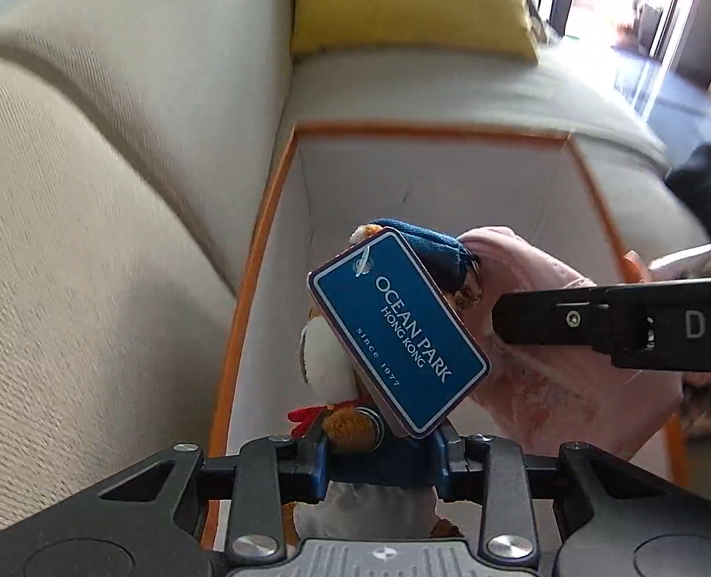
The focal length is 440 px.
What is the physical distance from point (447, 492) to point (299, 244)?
239 millimetres

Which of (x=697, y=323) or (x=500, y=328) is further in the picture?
(x=500, y=328)

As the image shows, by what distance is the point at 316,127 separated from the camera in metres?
0.294

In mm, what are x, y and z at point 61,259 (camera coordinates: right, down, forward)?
(-141, -17, 175)

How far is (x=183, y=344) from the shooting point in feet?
0.827

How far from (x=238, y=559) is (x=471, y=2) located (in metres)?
0.780

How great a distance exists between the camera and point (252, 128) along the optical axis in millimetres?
418

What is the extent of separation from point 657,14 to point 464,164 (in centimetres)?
277.3

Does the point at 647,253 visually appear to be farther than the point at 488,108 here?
No

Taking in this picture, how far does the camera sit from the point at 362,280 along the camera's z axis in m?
0.123

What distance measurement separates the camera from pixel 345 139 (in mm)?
300

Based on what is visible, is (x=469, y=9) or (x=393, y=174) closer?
(x=393, y=174)

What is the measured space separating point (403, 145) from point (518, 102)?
338mm

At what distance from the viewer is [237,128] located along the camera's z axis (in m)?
0.381

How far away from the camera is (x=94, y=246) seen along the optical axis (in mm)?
196

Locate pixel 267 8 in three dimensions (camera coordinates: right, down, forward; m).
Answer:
(-0.121, -0.377, 0.490)

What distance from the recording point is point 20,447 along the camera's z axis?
0.131 meters

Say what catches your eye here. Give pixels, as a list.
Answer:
- plush toy [335, 358]
